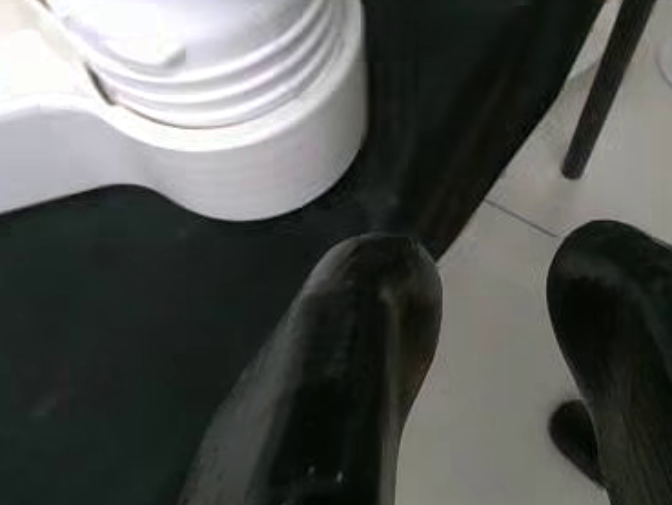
Quick one: depth of the surface at (90, 396)? Use centimetres. Approximately 16.0 cm.
Quick one: depth of the surface at (141, 99)? Use centimetres. Approximately 15.2 cm.
Quick one: depth of the surface at (217, 30)? Use centimetres. Approximately 14.4 cm.
Quick one: depth of the surface at (237, 239)? Use centimetres. Approximately 17.5 cm.
Quick one: depth of the surface at (561, 319)? Use centimetres. Approximately 9.6 cm.
Quick one: depth of the surface at (356, 121)? Use centimetres. Approximately 17.5 cm.
Range to the surface at (22, 484)? Use centimetres. That's 15.3 cm.
Estimate how far the surface at (561, 319) lies from the surface at (141, 99) in the physical scene. Use centimetres. Best guess: 9.6 cm.
